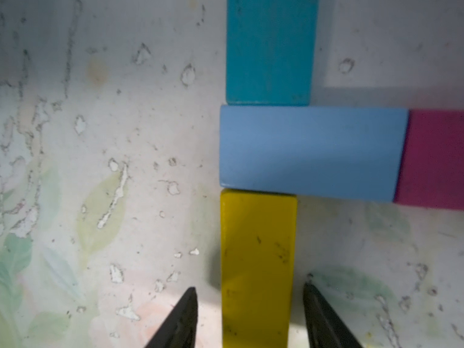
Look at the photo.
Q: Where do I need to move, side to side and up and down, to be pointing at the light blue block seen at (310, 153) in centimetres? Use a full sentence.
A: Depth aside, aligning with the light blue block seen at (310, 153) needs a move of 1.7 cm to the right and 6.3 cm up.
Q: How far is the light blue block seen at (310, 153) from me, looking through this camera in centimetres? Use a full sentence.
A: From the viewpoint of this photo, the light blue block seen at (310, 153) is 6.8 cm away.
